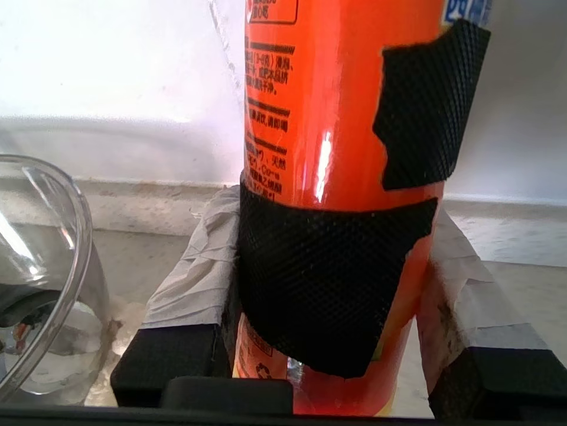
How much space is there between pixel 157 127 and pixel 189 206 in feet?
0.194

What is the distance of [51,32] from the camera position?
21.2cm

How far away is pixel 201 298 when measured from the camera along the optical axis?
0.299 feet

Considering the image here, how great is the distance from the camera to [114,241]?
1.004 feet

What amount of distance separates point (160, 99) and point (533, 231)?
255 mm

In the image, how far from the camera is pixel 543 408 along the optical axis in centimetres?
7.2

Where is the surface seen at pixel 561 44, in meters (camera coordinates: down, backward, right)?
(-0.075, -0.169, 0.124)

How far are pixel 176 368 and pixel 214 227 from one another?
0.167ft

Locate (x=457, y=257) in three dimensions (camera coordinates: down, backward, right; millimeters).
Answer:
(12, -106, 48)

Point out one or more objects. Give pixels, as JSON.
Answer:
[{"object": "clear glass bowl", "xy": [27, 248]}, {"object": "upright orange detergent bottle", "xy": [322, 118]}]

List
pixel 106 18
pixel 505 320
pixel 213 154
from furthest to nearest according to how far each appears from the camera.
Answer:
pixel 213 154 > pixel 106 18 > pixel 505 320

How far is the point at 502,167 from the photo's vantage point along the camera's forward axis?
0.751 feet

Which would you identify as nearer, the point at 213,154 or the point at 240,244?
the point at 240,244

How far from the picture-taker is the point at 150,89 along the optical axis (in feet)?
0.762

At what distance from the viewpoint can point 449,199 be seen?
247 mm

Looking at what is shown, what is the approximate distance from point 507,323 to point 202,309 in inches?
2.74

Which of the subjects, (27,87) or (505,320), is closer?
(505,320)

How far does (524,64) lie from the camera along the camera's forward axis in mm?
180
